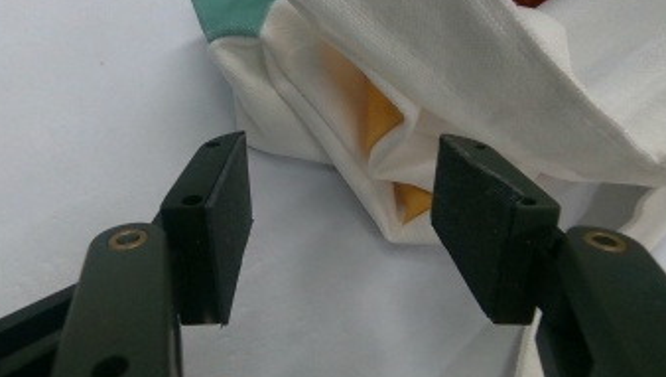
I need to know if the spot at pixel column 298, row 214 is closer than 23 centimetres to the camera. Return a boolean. True
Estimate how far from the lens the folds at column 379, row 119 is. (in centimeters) 14.0 centimetres.
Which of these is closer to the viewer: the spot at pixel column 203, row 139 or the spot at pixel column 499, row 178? The spot at pixel column 499, row 178.
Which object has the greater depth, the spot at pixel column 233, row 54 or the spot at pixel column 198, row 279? The spot at pixel column 233, row 54.
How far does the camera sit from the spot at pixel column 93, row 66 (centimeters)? 17.2 centimetres.
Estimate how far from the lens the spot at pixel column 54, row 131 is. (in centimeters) 15.5 centimetres.
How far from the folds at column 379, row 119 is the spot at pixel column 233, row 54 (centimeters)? 5.3 centimetres.
